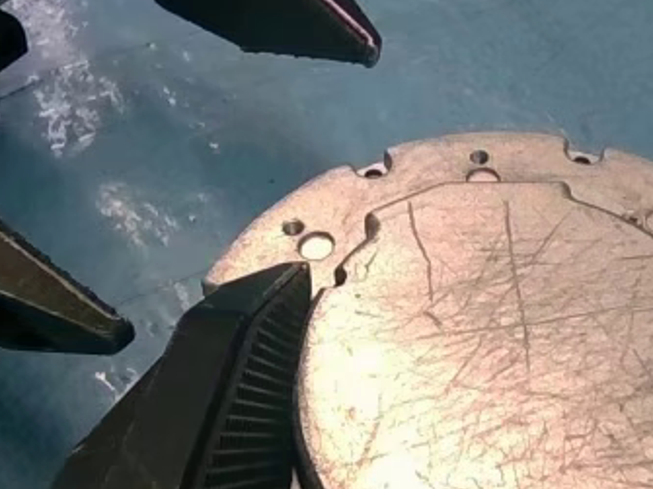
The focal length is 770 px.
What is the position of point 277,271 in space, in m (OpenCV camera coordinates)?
(-0.006, 0.003, 0.101)

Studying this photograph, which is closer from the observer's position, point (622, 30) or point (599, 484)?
point (599, 484)

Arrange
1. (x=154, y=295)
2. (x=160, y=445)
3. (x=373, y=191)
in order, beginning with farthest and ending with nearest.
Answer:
(x=154, y=295)
(x=373, y=191)
(x=160, y=445)

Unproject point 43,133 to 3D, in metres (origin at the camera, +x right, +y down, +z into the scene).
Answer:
(-0.063, -0.025, 0.181)

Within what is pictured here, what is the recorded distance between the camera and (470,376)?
0.299 feet

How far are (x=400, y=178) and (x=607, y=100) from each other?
103 millimetres

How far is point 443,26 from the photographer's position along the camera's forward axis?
0.208 metres

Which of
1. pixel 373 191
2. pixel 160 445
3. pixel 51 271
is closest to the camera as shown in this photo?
pixel 160 445

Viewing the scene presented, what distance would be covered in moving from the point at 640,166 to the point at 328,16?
0.184 feet

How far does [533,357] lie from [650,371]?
0.014 m

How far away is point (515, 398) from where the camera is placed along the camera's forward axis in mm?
88

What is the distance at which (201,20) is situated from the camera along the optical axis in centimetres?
14.5

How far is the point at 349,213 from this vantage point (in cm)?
11.4

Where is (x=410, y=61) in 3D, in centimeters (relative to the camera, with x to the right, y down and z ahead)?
(2.2, -4.8, 19.9)

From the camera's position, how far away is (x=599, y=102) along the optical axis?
194 millimetres

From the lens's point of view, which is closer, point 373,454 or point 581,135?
point 373,454

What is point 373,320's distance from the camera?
98 millimetres

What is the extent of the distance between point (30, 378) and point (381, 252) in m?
0.075

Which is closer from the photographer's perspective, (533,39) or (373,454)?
(373,454)

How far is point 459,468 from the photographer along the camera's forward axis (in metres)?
0.084

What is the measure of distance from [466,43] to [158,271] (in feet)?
0.341

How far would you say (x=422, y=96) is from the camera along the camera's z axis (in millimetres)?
192

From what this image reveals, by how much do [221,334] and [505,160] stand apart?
5.7cm
